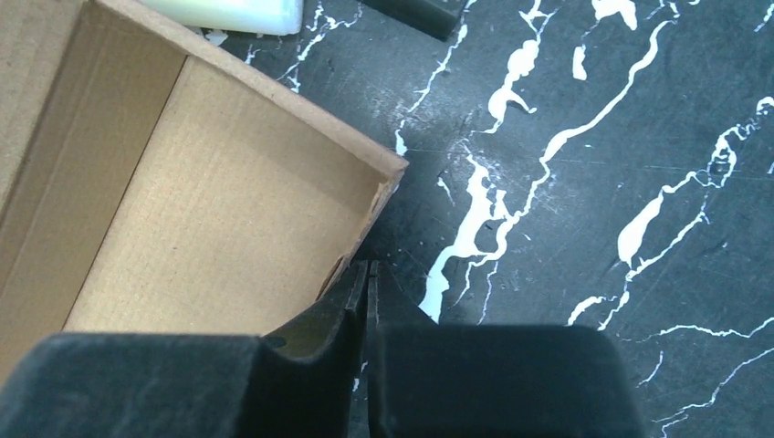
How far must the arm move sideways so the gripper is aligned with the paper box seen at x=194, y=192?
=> Left by 2.6 inches.
